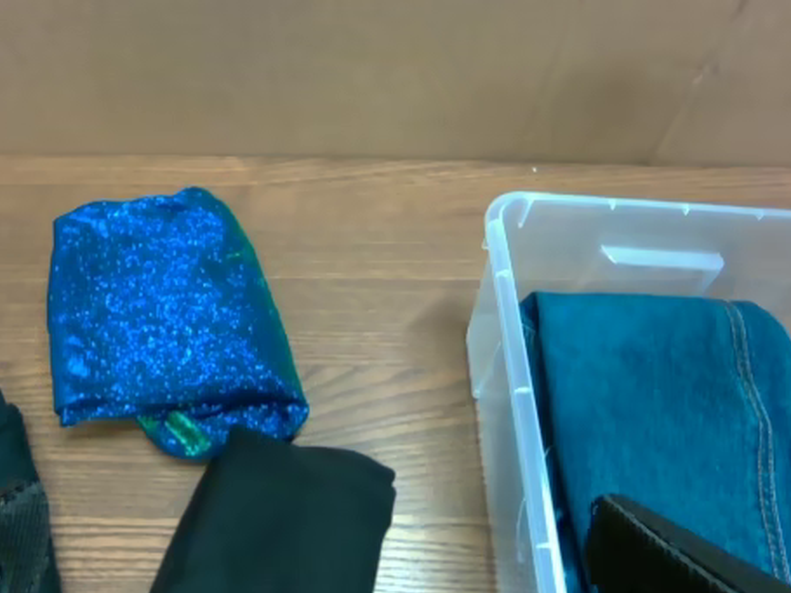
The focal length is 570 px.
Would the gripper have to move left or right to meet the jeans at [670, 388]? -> right
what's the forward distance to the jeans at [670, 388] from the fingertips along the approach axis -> about 0.24m
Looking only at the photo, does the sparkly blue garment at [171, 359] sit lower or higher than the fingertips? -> higher
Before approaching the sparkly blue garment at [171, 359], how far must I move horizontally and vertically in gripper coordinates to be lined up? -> left by 0.10m and down by 0.13m
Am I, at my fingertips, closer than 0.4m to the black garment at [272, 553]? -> yes
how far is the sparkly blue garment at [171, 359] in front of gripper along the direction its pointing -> about 0.27m
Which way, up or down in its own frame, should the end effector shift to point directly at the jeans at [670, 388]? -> down
